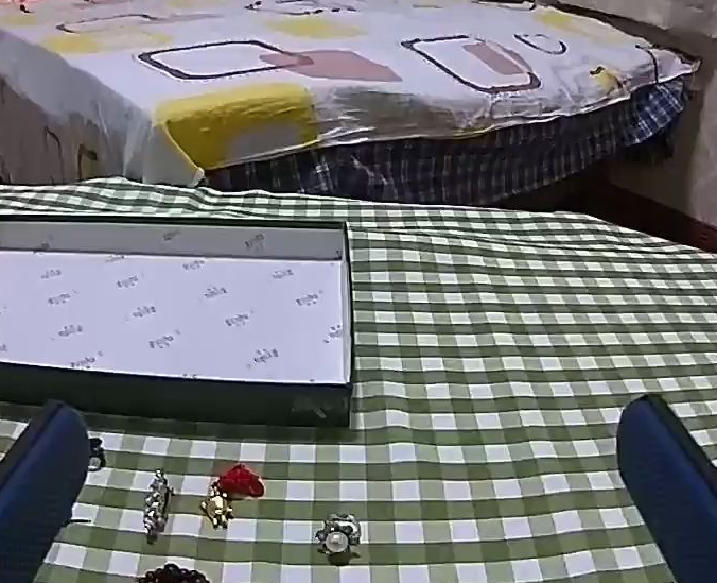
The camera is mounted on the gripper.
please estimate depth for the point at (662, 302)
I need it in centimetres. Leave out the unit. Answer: 53.1
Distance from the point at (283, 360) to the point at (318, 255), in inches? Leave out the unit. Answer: 5.5
